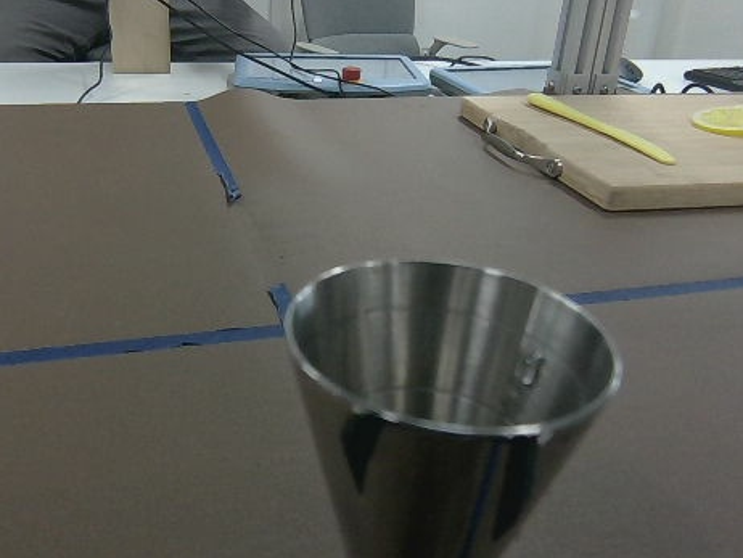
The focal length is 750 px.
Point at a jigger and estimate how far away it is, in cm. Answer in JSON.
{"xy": [455, 381], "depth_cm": 13.1}
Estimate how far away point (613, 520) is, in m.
0.238
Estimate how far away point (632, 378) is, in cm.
31.2
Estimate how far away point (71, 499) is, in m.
0.235
